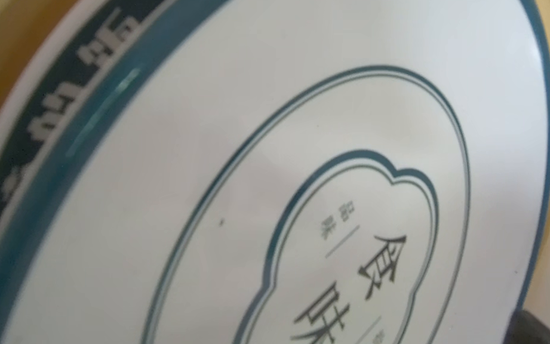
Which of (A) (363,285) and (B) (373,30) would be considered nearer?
(B) (373,30)

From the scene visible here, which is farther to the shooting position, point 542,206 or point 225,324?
point 542,206

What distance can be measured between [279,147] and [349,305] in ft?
0.174

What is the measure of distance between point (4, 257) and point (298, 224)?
0.056m

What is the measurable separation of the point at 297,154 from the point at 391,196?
0.116ft

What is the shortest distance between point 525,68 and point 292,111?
0.084 m

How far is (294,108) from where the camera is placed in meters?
0.086

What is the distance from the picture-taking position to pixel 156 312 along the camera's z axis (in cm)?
8.6

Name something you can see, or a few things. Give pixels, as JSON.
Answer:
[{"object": "dark-rimmed white plate", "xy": [64, 100]}]

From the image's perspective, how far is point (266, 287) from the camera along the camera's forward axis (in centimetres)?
10.1

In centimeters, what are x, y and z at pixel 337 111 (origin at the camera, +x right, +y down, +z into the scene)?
(1.5, -1.4, 9.2)

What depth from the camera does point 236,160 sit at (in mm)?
84

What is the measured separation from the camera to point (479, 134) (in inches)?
4.73

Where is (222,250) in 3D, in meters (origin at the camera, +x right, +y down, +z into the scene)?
(-0.011, 0.015, 0.091)

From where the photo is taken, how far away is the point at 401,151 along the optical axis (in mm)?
108

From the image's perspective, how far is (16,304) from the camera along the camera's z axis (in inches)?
2.76

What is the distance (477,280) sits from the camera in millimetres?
146

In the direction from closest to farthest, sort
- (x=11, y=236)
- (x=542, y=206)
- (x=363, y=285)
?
1. (x=11, y=236)
2. (x=363, y=285)
3. (x=542, y=206)
